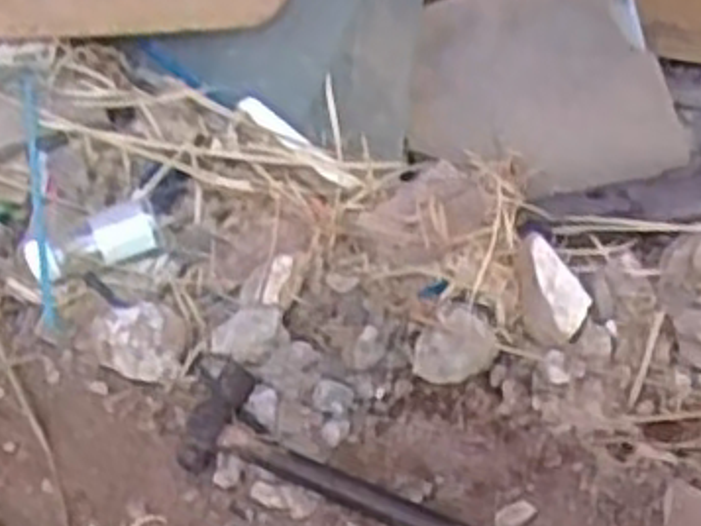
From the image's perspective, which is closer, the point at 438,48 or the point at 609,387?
the point at 609,387

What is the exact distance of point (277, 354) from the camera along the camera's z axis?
0.84 meters

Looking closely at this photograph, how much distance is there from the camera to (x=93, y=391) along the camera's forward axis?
849mm

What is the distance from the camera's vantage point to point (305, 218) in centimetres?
90.6

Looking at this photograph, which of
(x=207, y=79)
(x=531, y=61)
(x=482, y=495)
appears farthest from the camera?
(x=207, y=79)

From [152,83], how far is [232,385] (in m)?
0.31

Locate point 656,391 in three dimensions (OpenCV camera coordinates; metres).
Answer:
(0.212, 0.088, 0.798)

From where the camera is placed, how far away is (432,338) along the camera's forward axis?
0.81 meters

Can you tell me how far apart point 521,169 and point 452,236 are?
0.10m

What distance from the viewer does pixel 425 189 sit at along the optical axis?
0.91 meters

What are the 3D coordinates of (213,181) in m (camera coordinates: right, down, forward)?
(-0.103, -0.061, 0.928)

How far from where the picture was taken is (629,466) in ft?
2.54

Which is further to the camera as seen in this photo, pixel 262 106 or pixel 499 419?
pixel 262 106

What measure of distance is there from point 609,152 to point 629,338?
7.20 inches

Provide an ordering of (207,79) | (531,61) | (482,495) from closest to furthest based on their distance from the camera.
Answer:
(482,495), (531,61), (207,79)

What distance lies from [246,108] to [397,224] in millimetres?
163

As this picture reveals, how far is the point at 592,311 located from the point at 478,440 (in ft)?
0.41

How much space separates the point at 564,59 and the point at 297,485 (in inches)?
14.41

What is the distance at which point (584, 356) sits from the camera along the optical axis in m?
0.81

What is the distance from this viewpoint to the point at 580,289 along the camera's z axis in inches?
32.69

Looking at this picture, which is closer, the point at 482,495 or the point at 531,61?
the point at 482,495

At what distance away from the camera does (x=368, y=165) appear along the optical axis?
2.991 ft

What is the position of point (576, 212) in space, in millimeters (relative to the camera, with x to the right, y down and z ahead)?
(161, -36, 840)
